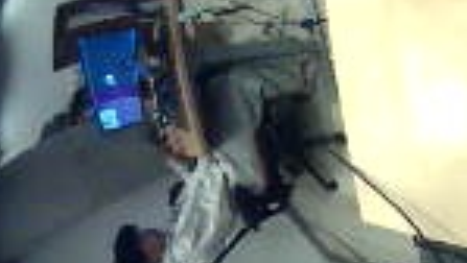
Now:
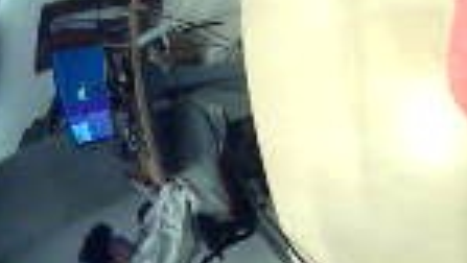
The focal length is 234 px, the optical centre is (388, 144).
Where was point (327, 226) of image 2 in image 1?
[405, 142]
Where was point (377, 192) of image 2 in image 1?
[459, 96]
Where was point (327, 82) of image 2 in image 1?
[417, 12]
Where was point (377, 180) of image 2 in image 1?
[460, 85]
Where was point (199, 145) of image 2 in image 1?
[237, 119]
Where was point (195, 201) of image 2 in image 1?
[233, 173]
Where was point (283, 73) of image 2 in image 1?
[373, 10]
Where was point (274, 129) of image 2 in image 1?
[358, 60]
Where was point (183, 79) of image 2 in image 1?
[223, 55]
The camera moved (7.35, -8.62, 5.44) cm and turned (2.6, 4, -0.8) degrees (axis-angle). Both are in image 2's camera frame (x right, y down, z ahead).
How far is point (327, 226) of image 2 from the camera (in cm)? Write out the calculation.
Match in image 1: (405, 142)
Lens distortion: too large to triangulate
Estimated depth ≈ 26.4 cm
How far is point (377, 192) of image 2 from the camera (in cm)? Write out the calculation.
Match in image 1: (459, 96)
Lens distortion: small
Without the rotation = (459, 96) rotated by (-2.6, -4, 0.8) degrees = (442, 109)
Shift in y = 109 − 192 = -83 px
Pixels from centre = 109 − 144 = -35 px
Depth = (focal length × move down − pixels from centre × move ahead) / shift = (234 × (-8.62) − (-35) × 5.44) / (-83) = (-2017.08 − (-190.4)) / (-83) = -1826.68 / (-83) = 22.0 cm
